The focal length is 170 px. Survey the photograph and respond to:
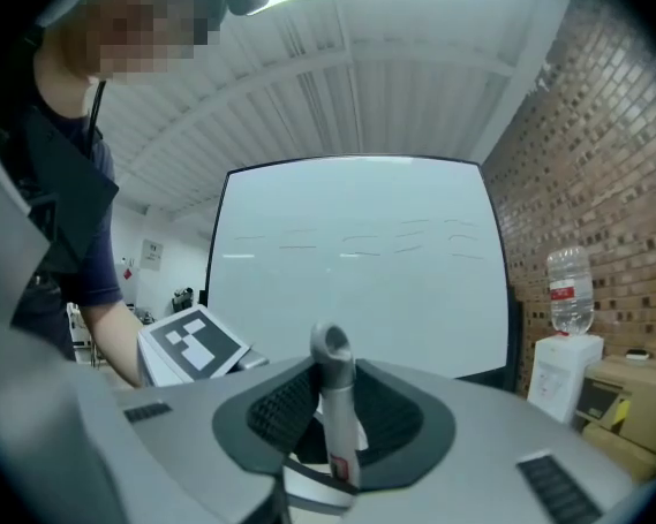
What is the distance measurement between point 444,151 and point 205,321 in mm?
2679

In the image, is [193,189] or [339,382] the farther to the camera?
[193,189]

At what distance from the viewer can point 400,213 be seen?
57.3 centimetres

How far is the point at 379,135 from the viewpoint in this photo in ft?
5.481

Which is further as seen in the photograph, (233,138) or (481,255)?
(233,138)

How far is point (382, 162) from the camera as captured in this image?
629mm

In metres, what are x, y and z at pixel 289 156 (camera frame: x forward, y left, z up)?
(2.028, 0.493, 1.362)

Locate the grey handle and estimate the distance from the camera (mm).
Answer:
(334, 403), 89 mm

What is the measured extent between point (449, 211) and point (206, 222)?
444.4 cm

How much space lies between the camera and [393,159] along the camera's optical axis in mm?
627

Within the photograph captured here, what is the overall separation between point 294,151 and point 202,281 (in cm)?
382.2

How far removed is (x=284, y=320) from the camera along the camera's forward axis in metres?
0.540

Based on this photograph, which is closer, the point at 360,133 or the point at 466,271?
the point at 466,271

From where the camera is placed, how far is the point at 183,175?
2116 mm

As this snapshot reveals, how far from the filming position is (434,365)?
1.476 feet

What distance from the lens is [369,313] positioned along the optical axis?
51.4 centimetres

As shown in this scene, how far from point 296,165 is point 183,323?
2.370 feet

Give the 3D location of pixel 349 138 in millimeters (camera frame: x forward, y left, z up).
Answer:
(1755, -240, 1417)
